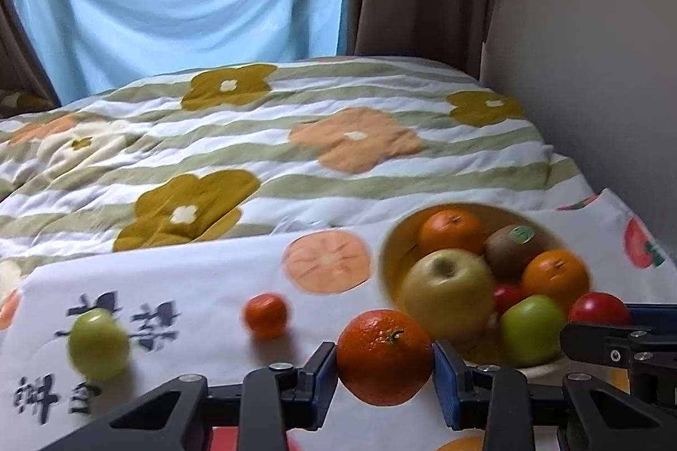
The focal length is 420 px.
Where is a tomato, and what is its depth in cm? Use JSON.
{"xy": [599, 309], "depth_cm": 17.6}
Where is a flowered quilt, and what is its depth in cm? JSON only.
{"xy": [293, 133], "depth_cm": 89.2}
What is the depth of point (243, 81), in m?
1.07
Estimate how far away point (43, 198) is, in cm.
70.2
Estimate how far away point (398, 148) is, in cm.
88.7
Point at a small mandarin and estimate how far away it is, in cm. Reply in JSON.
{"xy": [265, 313], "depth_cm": 30.6}
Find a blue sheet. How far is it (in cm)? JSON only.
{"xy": [182, 0], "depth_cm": 115.5}
